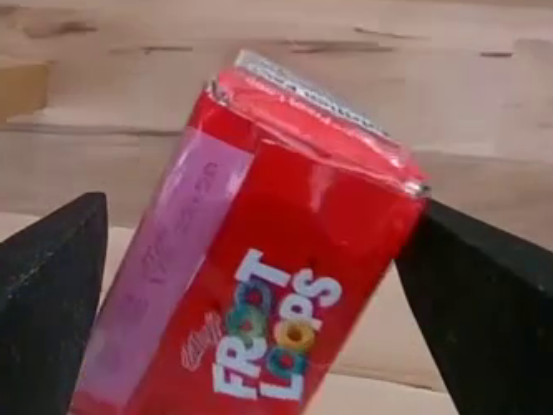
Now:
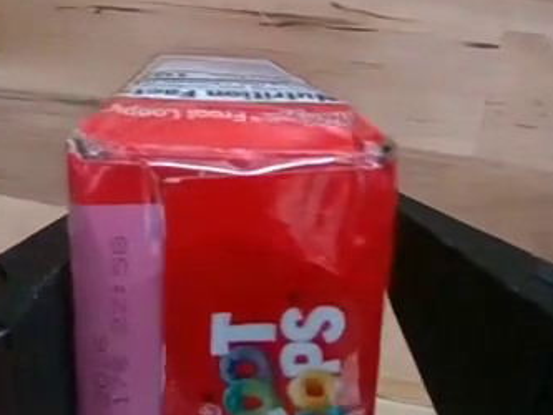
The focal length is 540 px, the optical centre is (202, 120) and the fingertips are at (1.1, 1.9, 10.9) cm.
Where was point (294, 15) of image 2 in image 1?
[322, 42]
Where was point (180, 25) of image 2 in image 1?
[220, 58]
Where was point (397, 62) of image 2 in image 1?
[419, 75]
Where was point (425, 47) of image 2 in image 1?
[444, 60]
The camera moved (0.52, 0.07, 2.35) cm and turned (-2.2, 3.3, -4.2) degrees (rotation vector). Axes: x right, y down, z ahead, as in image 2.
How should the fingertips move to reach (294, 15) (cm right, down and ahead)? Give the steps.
In image 1: (322, 42)
Lens distortion: small, but the point shifts too little to triangulate reliably
Estimated depth ≈ 18.2 cm
Right of the camera = (x − centre x) × depth ÷ focal length = (294 − 202) × 18.2 ÷ 540 = 3.1 cm
Down from the camera = (y − centre y) × depth ÷ focal length = (15 − 120) × 18.2 ÷ 540 = -3.5 cm
Offset = (right, down, depth) − fingertips = (3.1, -3.5, 18.2) − (1.1, 1.9, 10.9) = (2.0, -5.4, 7.3) cm
Between the fingers? no
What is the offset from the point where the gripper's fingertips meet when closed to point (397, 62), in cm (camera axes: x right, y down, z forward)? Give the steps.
In image 1: (419, 75)
Lens distortion: small
Without the rotation = (419, 75) rotated by (2.2, -3.3, 4.2) degrees = (388, 70)
Parallax in x = 388 − 397 = -9 px, too small to triangulate
Estimated depth ≈ 18.1 cm
Right of the camera = (x − centre x) × depth ÷ focal length = (397 − 202) × 18.1 ÷ 540 = 6.5 cm
Down from the camera = (y − centre y) × depth ÷ focal length = (62 − 120) × 18.1 ÷ 540 = -1.9 cm
Offset = (right, down, depth) − fingertips = (6.5, -1.9, 18.1) − (1.1, 1.9, 10.9) = (5.4, -3.8, 7.2) cm
Between the fingers? no
